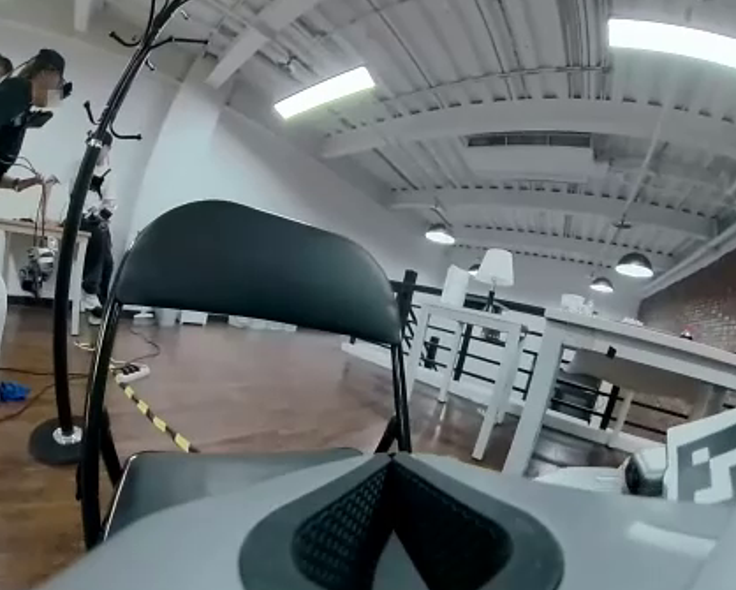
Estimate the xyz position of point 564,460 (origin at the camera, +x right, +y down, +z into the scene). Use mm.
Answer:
(1175, 967, 1164)

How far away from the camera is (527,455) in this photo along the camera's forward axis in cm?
53.4

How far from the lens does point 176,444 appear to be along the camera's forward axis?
79.1 cm

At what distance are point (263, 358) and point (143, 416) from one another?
127.9cm

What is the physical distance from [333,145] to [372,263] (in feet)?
12.51

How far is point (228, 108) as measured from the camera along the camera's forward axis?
2.66 meters

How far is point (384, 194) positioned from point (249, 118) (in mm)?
2631

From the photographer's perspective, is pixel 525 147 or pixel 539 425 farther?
pixel 525 147

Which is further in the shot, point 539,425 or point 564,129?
point 564,129

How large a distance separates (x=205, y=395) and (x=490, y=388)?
7.438ft

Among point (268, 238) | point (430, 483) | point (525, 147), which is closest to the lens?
point (430, 483)

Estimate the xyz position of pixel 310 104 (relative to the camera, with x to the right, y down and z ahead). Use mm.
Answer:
(-544, -1787, 2244)

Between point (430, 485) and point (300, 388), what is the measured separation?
1786 mm

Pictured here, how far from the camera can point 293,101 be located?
2245mm

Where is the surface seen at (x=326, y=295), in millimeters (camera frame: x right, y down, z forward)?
(-66, -1, 423)

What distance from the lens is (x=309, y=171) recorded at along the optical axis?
12.011 feet

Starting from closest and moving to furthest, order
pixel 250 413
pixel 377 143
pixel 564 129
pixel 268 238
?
pixel 268 238 < pixel 250 413 < pixel 564 129 < pixel 377 143

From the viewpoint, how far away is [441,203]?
4400 mm

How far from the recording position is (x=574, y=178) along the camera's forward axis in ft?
8.39

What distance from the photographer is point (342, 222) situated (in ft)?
13.83

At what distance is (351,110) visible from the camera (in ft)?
9.98

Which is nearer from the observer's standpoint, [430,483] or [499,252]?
[430,483]

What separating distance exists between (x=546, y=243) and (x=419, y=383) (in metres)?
4.05
